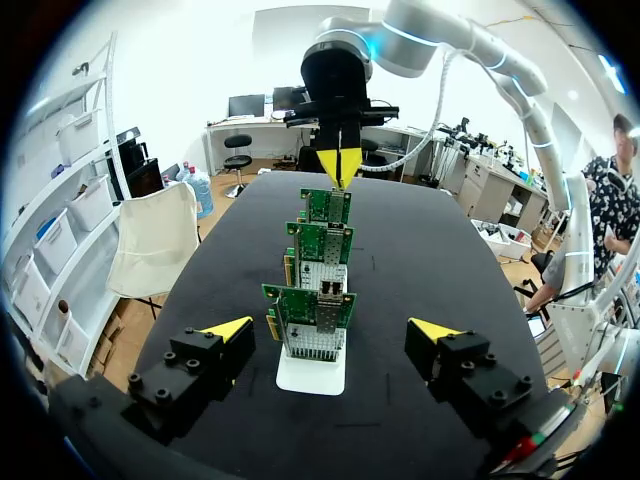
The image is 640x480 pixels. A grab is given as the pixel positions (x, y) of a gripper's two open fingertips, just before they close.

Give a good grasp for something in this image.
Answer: [[255, 306], [360, 320]]

